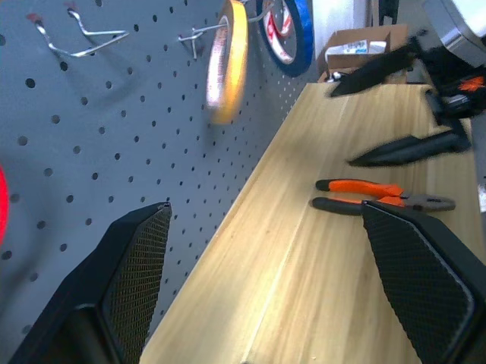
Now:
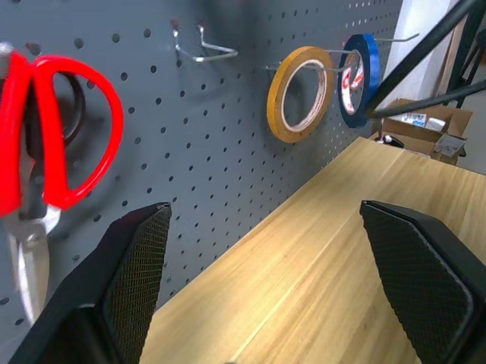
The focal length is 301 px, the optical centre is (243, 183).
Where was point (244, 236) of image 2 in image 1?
[220, 224]
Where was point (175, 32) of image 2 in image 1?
[42, 29]
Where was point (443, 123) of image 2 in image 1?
[384, 43]
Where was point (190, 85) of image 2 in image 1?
[91, 87]
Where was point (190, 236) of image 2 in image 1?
hidden
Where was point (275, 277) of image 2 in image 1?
[263, 257]
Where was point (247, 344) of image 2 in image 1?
[255, 337]
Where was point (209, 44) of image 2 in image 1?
[93, 31]
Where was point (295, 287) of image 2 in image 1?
[286, 261]
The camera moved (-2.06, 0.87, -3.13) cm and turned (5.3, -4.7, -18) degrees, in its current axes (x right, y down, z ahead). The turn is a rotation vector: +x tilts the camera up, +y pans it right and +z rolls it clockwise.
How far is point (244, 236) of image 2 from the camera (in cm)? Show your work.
In image 1: (220, 224)
Lens distortion: small
With the camera's turn undone = (220, 224) rotated by (-5.3, 4.7, 18) degrees = (228, 247)
Disparity in x = 228 - 244 = -16 px
Pixels from centre = 228 - 243 = -15 px
Depth = (focal length * move right - pixels from centre * move ahead) / disparity = (301 * (-2.06) - (-15) * (-3.13)) / (-16) = (-620.06 - 46.95) / (-16) = -667.01 / (-16) = 41.7 cm
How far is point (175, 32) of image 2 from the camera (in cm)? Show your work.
In image 1: (42, 29)
Lens distortion: small
With the camera's turn undone = (42, 29) rotated by (-5.3, 4.7, 18) degrees = (131, 22)
Disparity in x = 131 - 175 = -44 px
Pixels from centre = 131 - 243 = -112 px
Depth = (focal length * move right - pixels from centre * move ahead) / disparity = (301 * (-2.06) - (-112) * (-3.13)) / (-44) = (-620.06 - 350.56) / (-44) = -970.62 / (-44) = 22.1 cm
